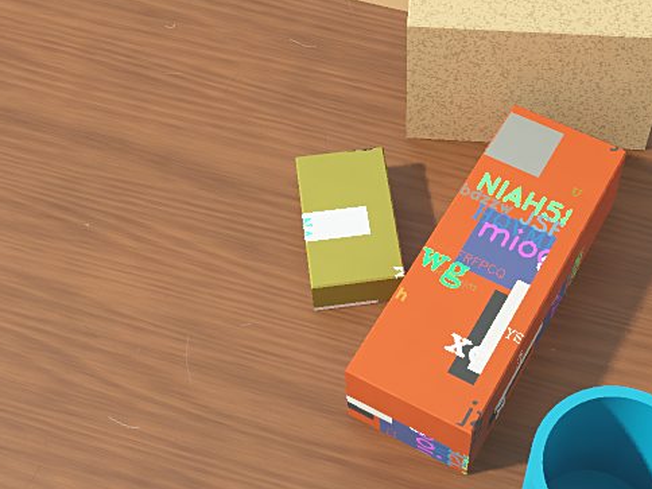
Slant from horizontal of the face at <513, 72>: 90°
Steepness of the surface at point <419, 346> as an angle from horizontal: 0°
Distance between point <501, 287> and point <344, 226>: 0.08m
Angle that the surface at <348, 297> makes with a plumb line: 0°
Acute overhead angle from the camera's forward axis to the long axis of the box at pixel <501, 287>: 36°
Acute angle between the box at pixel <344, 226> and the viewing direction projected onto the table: 2°
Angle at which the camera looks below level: 57°
